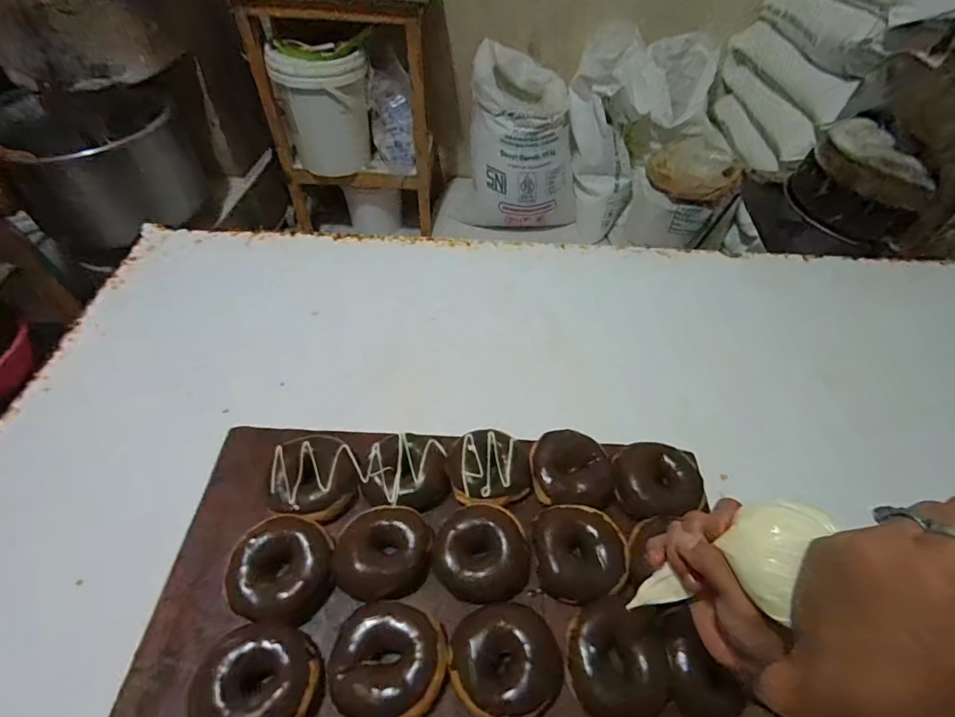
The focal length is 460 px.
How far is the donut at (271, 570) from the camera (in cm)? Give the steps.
Edges: (279, 514), (279, 623)
Actual span ≈ 10.7 cm
Apparent span = 623 - 514 = 109 px
Depth = focal length · actual span / apparent span = 460 · 10.7 / 109 = 45.2 cm
